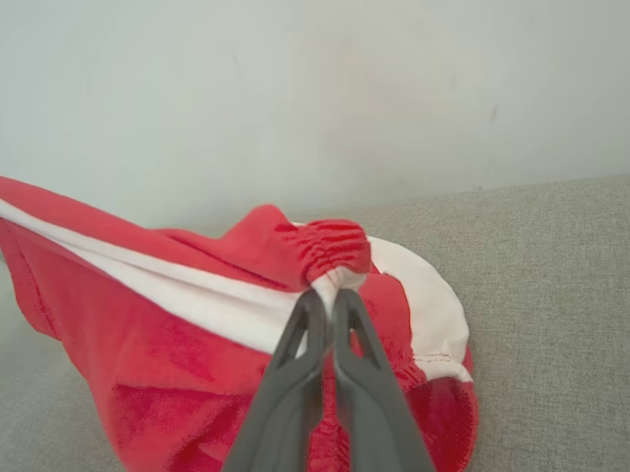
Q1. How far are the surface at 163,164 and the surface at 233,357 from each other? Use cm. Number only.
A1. 58.8

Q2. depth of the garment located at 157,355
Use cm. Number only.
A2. 13.3

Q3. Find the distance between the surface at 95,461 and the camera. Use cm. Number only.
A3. 25.0

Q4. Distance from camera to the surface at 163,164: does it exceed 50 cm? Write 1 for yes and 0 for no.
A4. 1

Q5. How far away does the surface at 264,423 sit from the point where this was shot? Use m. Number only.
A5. 0.065

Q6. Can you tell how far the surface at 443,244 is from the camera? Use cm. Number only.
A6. 28.1

